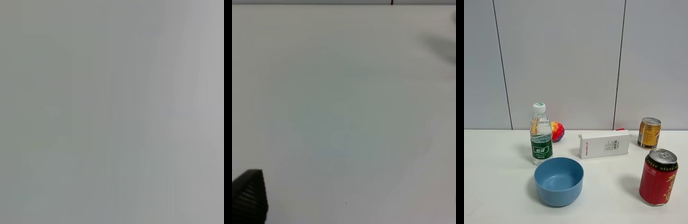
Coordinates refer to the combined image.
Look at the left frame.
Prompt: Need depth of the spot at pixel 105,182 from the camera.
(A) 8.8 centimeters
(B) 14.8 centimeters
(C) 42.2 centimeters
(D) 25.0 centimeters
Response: C

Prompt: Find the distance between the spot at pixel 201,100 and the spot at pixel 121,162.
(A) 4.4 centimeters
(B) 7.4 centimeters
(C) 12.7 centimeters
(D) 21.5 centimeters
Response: B

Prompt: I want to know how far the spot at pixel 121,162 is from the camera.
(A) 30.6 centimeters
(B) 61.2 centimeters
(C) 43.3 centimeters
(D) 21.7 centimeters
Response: C

